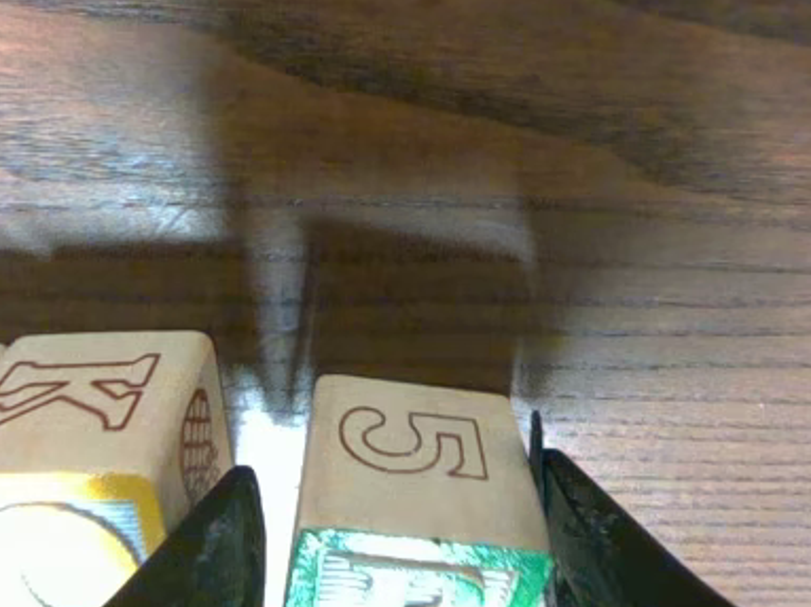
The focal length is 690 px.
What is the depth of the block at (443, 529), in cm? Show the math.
Real span ≈ 2.9 cm
Edges: (299, 511), (546, 542)
Span in pixels = √((546 − 299)² + (542 − 511)²) = 249 px
Distance = focal length × real span ÷ span in pixels = 690 × 2.9 ÷ 249 = 8.0 cm
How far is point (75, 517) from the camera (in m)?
0.076
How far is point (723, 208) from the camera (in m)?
0.093
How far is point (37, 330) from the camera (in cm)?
10.0
